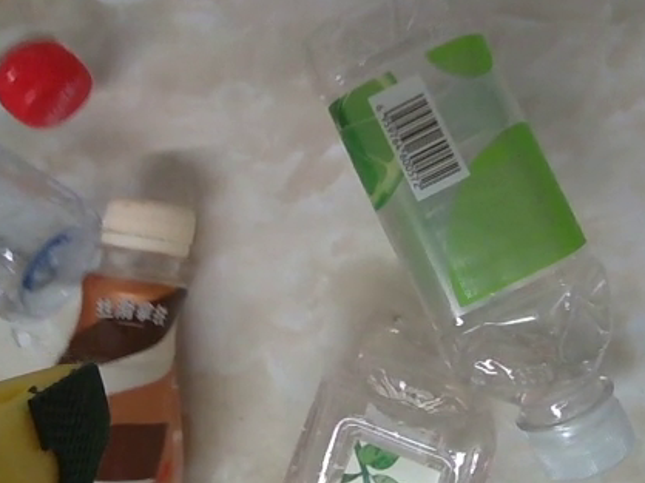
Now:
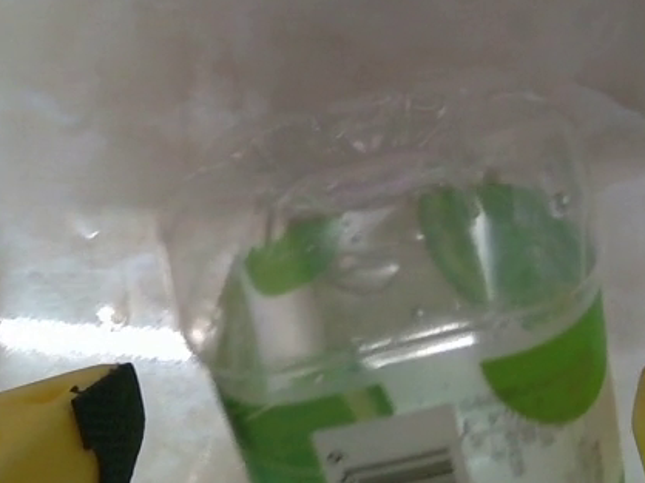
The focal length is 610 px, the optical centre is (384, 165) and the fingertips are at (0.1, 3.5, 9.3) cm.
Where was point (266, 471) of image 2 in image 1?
[354, 129]
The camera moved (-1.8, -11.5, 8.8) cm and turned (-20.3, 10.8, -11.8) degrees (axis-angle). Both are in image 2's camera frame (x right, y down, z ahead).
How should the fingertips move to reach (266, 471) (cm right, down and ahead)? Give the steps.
Match in image 1: (354, 129)
Lens distortion: small
With the camera's turn undone = (354, 129) rotated by (20.3, -10.8, 11.8) degrees = (261, -125)
Parallax in y = -125 - 471 = -596 px
Pixels from centre = -125 - 165 = -290 px
Depth = (focal length * move down - pixels from centre * move ahead) / parallax = (610 * (-11.5) - (-290) * 8.8) / (-596) = (-7015 - (-2552)) / (-596) = -4463 / (-596) = 7.5 cm
Right of the camera = (x - centre x) * depth / focal length = (266 - 384) * 7.5 / 610 = -1.5 cm
Down from the camera = (y - centre y) * depth / focal length = (471 - 165) * 7.5 / 610 = 3.8 cm
From the fingertips = (right, down, depth) - fingertips = (-1.5, 3.8, 7.5) - (0.1, 3.5, 9.3) = (-1.6, 0.3, -1.8) cm
Between the fingers? yes
